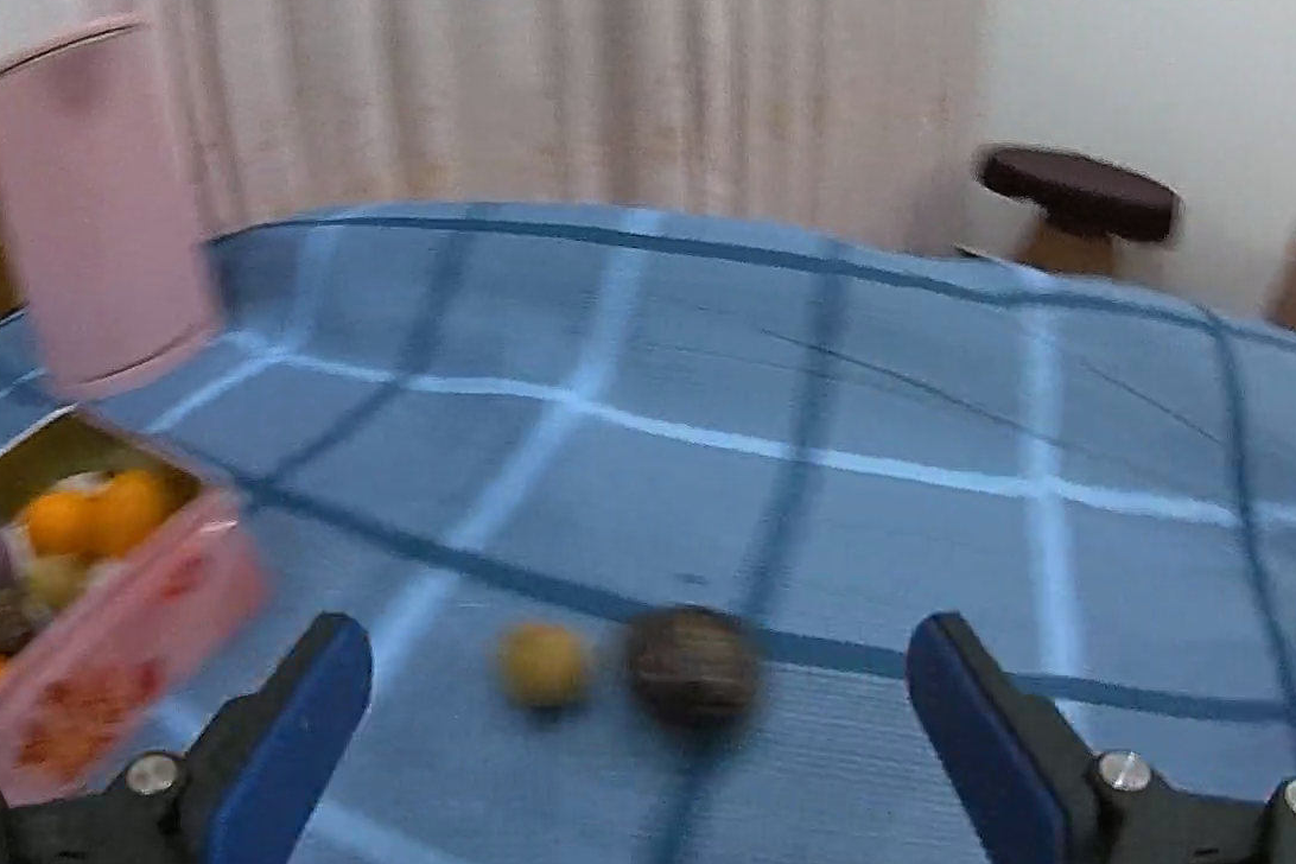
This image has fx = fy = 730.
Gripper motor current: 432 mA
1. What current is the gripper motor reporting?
432 mA
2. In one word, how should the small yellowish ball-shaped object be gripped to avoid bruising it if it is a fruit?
Gently
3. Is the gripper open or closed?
Open
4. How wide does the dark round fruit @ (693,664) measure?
roughly 3.6 cm
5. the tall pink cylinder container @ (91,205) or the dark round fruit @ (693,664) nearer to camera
the dark round fruit
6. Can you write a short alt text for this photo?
A robot gripper reaches over a blue checked cloth with round objects and pink containers on it.
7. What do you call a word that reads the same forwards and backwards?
A palindrome
